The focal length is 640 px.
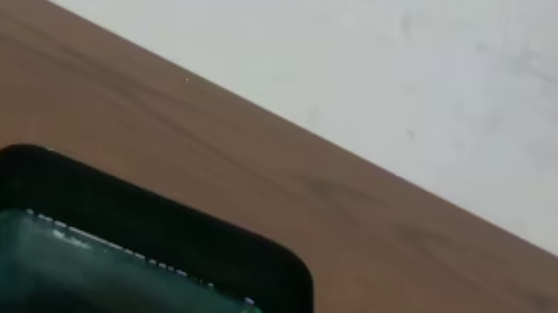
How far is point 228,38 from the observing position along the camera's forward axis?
639 mm

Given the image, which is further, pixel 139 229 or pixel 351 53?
pixel 351 53

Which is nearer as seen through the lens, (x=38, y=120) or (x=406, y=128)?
(x=38, y=120)

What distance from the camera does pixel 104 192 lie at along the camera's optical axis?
35.5cm

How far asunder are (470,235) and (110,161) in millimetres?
332

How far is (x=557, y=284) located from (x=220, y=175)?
0.309 m

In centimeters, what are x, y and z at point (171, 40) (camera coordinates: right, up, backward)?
(-11.3, 12.1, -65.2)

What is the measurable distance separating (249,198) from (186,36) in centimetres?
23.2

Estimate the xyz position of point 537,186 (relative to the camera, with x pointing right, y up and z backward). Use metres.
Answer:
(0.239, -0.029, -0.642)

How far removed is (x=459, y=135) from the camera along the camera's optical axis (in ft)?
2.089

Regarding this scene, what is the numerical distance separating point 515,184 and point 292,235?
275mm

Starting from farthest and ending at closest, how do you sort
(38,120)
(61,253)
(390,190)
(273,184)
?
(390,190) → (273,184) → (38,120) → (61,253)

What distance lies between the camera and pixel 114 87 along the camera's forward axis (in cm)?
55.2

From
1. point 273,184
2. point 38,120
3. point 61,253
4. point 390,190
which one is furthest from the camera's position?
point 390,190

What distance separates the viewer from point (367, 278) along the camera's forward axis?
467 millimetres

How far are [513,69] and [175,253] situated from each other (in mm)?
379

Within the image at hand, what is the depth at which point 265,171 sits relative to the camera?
0.539 metres

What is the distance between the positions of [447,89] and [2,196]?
425 millimetres

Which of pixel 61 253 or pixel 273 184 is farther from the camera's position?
pixel 273 184

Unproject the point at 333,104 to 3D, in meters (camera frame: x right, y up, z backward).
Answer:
(0.051, 0.051, -0.648)

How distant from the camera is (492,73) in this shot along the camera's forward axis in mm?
607

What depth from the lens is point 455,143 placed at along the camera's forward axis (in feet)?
2.101

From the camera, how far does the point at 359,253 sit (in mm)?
493
